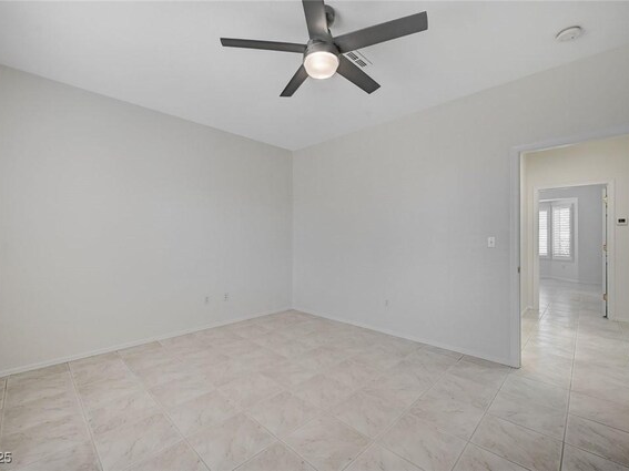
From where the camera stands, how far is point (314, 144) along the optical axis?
4.80m

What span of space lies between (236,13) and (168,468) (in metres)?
2.89

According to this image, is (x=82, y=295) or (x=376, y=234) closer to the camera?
(x=82, y=295)

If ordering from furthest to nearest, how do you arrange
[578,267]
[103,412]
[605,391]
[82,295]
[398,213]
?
1. [578,267]
2. [398,213]
3. [82,295]
4. [605,391]
5. [103,412]

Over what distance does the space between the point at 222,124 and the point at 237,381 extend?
3.22 metres

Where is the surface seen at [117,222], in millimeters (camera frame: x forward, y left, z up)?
(3179, 2241, 149)

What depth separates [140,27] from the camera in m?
2.12

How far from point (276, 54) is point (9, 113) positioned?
2538mm

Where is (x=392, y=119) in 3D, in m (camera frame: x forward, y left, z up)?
(3.79, -1.00, 1.51)

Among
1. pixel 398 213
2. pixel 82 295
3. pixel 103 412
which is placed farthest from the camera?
pixel 398 213

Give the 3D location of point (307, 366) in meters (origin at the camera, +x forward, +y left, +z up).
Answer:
(2.83, 0.07, -1.29)

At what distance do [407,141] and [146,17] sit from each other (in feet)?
9.56

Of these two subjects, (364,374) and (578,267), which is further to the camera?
(578,267)

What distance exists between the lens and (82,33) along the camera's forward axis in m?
2.18

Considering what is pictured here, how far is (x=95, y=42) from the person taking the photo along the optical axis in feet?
7.47

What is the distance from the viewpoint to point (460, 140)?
325cm

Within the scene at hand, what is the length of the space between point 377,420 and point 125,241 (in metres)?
3.14

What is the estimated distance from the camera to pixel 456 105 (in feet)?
10.7

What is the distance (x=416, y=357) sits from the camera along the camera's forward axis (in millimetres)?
3074

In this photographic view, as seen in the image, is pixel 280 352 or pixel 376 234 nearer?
pixel 280 352

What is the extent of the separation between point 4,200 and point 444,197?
442 centimetres

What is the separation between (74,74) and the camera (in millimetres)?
2688

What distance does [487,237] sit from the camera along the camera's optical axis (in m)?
3.08
